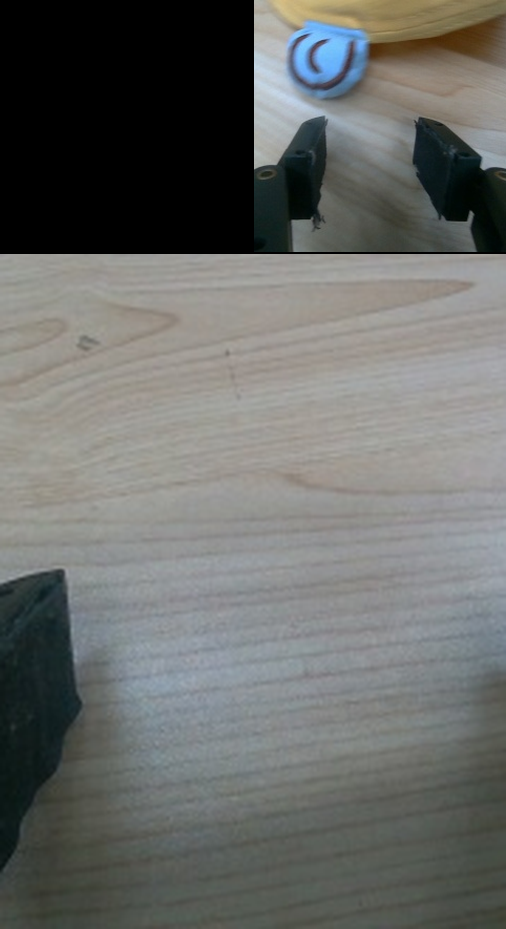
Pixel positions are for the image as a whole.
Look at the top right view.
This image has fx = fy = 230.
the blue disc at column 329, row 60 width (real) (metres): 0.041
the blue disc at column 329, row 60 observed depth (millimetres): 110
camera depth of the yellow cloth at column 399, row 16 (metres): 0.093
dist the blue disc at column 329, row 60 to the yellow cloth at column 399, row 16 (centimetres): 3.7
